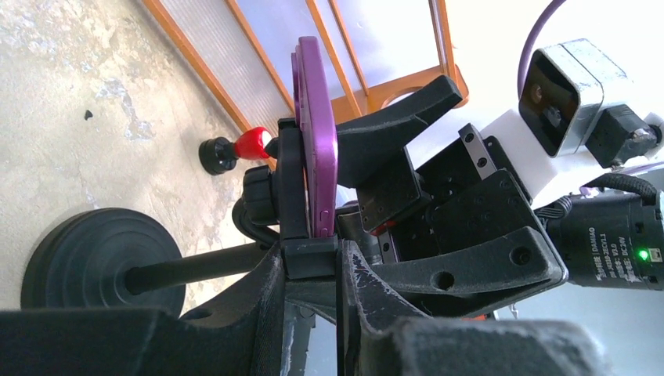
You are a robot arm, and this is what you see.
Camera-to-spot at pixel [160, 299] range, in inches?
Roughly 10.5 inches
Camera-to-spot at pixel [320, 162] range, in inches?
Roughly 4.0 inches
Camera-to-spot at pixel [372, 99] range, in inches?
Roughly 22.6 inches
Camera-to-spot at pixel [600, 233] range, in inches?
Roughly 7.3 inches
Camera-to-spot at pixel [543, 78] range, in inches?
Roughly 6.3 inches
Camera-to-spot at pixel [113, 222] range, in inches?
Roughly 9.5 inches
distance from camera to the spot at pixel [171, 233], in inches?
Roughly 12.1 inches
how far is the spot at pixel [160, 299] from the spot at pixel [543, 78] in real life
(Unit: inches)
Roughly 11.7 inches
